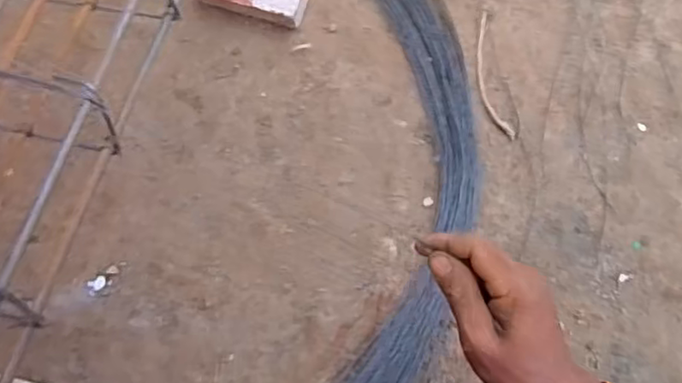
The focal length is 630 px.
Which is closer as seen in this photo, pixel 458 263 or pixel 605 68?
pixel 458 263

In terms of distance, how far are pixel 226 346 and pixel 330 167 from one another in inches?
9.75

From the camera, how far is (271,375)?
71.3 cm

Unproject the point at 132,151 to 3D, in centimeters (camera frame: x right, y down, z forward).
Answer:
(-26.1, -5.2, 80.3)

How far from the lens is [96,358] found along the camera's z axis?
0.722 m

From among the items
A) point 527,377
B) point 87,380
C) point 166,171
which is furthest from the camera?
point 166,171

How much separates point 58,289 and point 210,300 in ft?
0.561

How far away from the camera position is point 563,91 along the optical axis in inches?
33.67

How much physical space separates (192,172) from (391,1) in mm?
383

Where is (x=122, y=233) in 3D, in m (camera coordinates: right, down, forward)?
(-0.263, 0.049, 0.785)

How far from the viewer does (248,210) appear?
0.790 m

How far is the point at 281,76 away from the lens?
87.3 centimetres

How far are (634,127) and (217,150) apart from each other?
55.9 cm

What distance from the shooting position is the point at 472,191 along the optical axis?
0.775 metres

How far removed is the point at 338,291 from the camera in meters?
0.769

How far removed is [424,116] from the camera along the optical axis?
83.9 centimetres

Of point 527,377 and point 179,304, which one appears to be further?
point 179,304

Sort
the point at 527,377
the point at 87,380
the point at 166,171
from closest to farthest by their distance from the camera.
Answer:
the point at 527,377, the point at 87,380, the point at 166,171

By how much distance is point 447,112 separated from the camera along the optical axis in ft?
2.728

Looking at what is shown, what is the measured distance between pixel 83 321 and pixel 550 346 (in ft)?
1.765

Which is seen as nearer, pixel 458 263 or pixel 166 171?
pixel 458 263

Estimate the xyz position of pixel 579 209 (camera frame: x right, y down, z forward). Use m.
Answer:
(0.305, 0.021, 0.796)

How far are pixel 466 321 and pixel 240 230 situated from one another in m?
0.429
